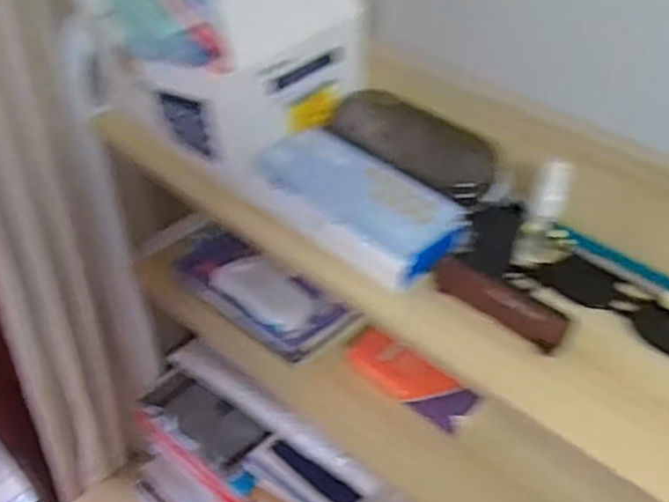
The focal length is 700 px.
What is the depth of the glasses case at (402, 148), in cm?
61.9
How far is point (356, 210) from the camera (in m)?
0.570
